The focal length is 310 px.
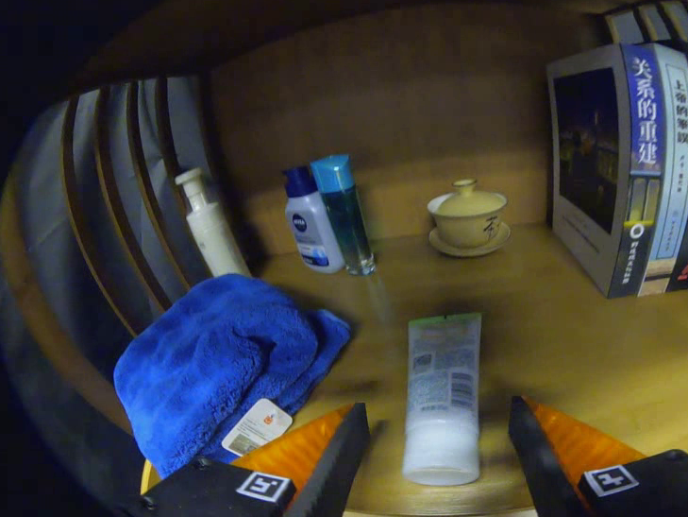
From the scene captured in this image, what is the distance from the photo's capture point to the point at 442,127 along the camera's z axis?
333 mm

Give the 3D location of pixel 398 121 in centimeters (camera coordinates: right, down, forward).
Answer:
(5.4, -19.4, 34.4)

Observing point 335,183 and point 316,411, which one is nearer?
point 316,411

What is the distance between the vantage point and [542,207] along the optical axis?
348 millimetres

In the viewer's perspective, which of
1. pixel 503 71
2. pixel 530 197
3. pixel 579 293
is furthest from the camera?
pixel 530 197

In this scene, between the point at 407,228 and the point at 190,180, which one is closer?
the point at 190,180

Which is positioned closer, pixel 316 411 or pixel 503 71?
pixel 316 411

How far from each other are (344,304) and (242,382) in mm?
169

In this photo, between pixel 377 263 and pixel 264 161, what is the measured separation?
0.235 metres

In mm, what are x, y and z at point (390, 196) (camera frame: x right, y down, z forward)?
(58, -95, 403)

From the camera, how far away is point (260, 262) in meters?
0.496

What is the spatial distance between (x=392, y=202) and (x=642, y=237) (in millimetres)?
305

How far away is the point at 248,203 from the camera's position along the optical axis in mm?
465

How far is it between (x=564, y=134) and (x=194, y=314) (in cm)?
40.5

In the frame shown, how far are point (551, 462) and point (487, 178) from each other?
0.369 m

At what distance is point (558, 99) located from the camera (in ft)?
0.761

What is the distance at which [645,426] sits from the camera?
0.087m

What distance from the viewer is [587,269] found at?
236 mm

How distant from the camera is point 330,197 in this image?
0.312 meters

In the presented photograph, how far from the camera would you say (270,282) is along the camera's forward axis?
0.423m

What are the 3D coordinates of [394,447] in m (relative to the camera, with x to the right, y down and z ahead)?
(0.022, 0.131, 0.154)

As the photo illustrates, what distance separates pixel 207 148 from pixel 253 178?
95 millimetres

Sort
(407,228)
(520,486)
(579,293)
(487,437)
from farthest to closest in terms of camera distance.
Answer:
(407,228), (579,293), (487,437), (520,486)
